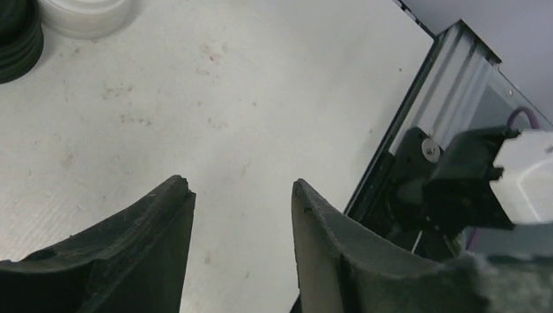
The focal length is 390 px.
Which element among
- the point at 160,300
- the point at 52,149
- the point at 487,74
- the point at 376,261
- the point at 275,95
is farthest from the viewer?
the point at 487,74

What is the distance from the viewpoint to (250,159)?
40.0 cm

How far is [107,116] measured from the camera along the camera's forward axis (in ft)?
1.139

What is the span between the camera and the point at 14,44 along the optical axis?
0.283m

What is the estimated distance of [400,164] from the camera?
471 mm

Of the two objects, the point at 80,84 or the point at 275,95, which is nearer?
the point at 80,84

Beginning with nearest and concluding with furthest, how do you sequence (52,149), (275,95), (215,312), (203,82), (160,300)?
(160,300) < (52,149) < (215,312) < (203,82) < (275,95)

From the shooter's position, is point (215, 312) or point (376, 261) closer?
point (376, 261)

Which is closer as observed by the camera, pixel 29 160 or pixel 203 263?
pixel 29 160

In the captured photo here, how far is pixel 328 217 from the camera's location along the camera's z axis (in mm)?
101

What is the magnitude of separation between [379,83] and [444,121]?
4.34 inches

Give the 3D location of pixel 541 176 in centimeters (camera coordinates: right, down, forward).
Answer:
(19.4, 1.4, 29.2)

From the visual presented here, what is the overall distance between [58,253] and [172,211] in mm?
40

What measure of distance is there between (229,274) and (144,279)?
0.295 m

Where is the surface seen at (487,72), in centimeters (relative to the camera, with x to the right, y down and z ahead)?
(31.7, -12.7, 59.2)

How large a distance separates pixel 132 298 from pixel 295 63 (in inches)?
15.75

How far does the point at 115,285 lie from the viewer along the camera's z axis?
2.71 inches

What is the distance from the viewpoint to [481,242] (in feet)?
1.687

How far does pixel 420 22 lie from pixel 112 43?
1.519 ft

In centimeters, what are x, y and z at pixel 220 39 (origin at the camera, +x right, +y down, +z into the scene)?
(-6.1, -12.8, 41.5)

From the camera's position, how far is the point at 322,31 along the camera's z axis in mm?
477

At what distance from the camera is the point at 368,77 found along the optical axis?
1.617 feet

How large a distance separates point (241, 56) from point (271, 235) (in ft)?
0.640
